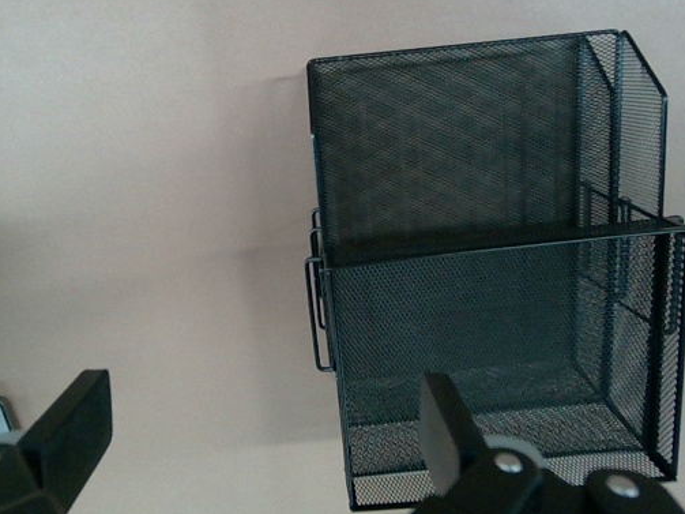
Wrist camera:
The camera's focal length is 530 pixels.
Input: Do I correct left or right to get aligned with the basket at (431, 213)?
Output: Right, I think.
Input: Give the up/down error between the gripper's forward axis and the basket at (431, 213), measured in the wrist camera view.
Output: I'd say 0.4 cm up.
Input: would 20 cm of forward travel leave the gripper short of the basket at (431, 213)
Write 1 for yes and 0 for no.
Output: 1
